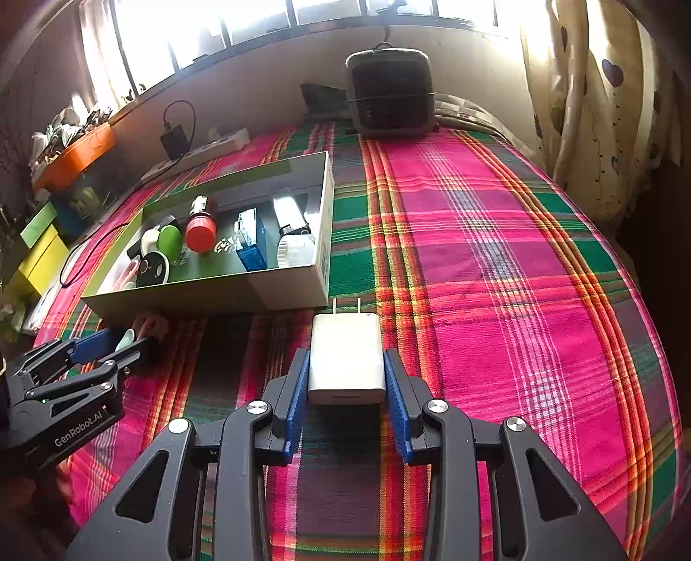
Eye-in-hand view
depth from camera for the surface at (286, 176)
Close to 0.235 m.
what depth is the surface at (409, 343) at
The camera is 0.132 m from the surface at (409, 343).
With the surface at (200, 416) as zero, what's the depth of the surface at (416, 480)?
Just about -0.032 m.
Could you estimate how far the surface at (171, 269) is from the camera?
Estimated at 0.205 m.
